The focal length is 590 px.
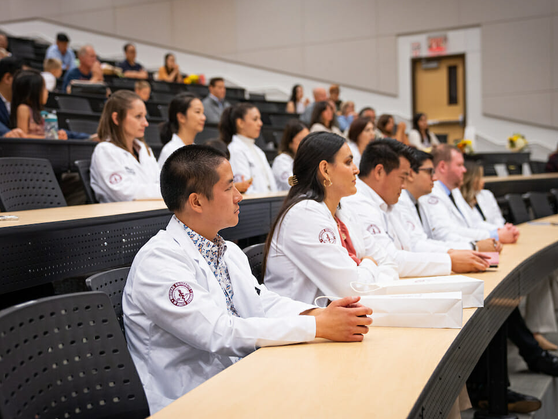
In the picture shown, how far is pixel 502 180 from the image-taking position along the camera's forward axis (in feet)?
19.1

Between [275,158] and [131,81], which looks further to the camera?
[131,81]

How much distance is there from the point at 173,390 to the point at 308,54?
9945 mm

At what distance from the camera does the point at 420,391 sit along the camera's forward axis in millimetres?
1147

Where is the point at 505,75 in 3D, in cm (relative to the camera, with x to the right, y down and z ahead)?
(368, -219, 950)

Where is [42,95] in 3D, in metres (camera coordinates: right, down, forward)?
(-1.53, -0.74, 3.81)

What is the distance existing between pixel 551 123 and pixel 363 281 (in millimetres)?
8530

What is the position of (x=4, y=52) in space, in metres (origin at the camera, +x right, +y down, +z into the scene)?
(-3.44, -1.97, 7.40)

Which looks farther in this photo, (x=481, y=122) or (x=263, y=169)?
(x=481, y=122)

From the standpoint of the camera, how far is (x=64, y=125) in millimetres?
4705

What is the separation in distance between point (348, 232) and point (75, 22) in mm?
11836

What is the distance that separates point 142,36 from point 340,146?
10.8 metres

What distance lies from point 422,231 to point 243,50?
352 inches

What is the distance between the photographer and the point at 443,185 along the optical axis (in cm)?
371

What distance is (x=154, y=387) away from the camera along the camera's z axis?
58.2 inches

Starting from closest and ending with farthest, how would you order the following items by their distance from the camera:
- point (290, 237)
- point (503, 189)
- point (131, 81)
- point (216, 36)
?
point (290, 237) → point (503, 189) → point (131, 81) → point (216, 36)

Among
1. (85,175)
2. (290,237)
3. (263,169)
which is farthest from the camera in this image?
(263,169)

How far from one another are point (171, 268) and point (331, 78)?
9.69 metres

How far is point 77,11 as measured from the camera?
12.4 metres

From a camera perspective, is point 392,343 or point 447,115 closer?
point 392,343

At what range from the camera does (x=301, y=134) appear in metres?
4.51

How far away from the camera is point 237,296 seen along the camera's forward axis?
1667mm

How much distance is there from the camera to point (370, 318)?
1.51 metres
